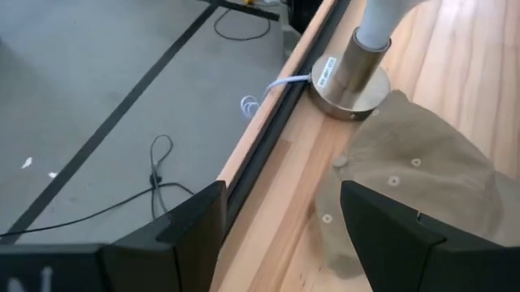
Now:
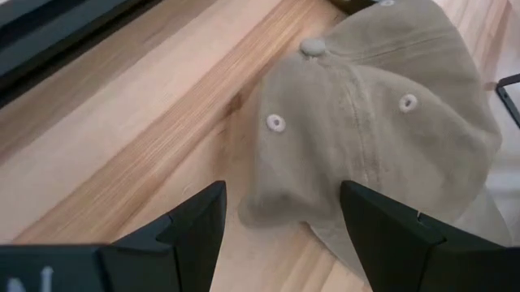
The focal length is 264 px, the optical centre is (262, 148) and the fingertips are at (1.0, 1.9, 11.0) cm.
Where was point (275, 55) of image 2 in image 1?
[320, 177]
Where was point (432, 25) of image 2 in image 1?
[403, 118]
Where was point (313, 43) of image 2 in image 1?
[340, 159]
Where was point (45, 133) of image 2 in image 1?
[236, 256]
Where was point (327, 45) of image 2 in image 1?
[350, 153]
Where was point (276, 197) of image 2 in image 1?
[336, 257]
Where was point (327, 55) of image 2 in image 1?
[351, 160]
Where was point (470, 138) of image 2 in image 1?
[447, 185]
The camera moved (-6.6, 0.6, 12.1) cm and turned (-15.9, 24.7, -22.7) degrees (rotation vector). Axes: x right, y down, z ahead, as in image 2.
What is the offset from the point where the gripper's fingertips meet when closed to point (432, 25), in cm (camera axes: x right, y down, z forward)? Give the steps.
Same point in image 1: (403, 118)
Lens distortion: small
Without the rotation = (403, 118) rotated by (15.9, -24.7, 22.7) degrees = (297, 82)
Disparity in x = 297 - 432 = -135 px
Pixels from centre = 297 - 262 = 35 px
Depth = (focal length · move right - pixels from centre · move ahead) / disparity = (264 · (-6.6) - 35 · 12.1) / (-135) = (-1742.4 - 423.5) / (-135) = -2165.9 / (-135) = 16.0 cm
Right of the camera ≈ 10.5 cm
Down from the camera ≈ -7.6 cm
From the fingertips = (right, down, depth) - fingertips = (10.5, -7.6, 16.0) - (1.0, 1.9, 11.0) = (9.5, -9.5, 5.0) cm
Would the fingertips close on that exact spot? no
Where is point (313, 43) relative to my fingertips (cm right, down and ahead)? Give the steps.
Same point in image 1: (340, 159)
Lens distortion: small
Without the rotation = (340, 159) rotated by (15.9, -24.7, 22.7) degrees = (231, 93)
Disparity in x = 231 - 313 = -82 px
Pixels from centre = 231 - 262 = -31 px
Depth = (focal length · move right - pixels from centre · move ahead) / disparity = (264 · (-6.6) - (-31) · 12.1) / (-82) = (-1742.4 - (-375.1)) / (-82) = -1367.3 / (-82) = 16.7 cm
Right of the camera = (x - centre x) · depth / focal length = (313 - 262) · 16.7 / 264 = 3.2 cm
Down from the camera = (y - centre y) · depth / focal length = (43 - 148) · 16.7 / 264 = -6.6 cm
From the fingertips = (right, down, depth) - fingertips = (3.2, -6.6, 16.7) - (1.0, 1.9, 11.0) = (2.2, -8.5, 5.7) cm
Would the fingertips close on that exact spot? no
